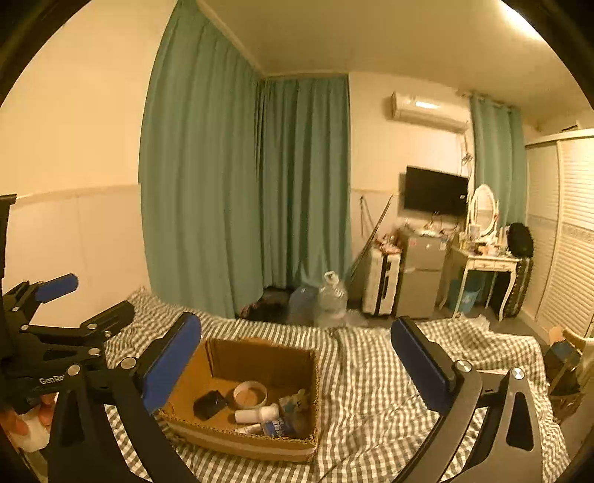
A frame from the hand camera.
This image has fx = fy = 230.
checked bedspread position in the image - (371, 378)
nearest to cam (the surface at (149, 361)|the surface at (321, 336)) - the surface at (149, 361)
deeper object, the surface at (306, 197) vs the surface at (238, 330) - the surface at (306, 197)
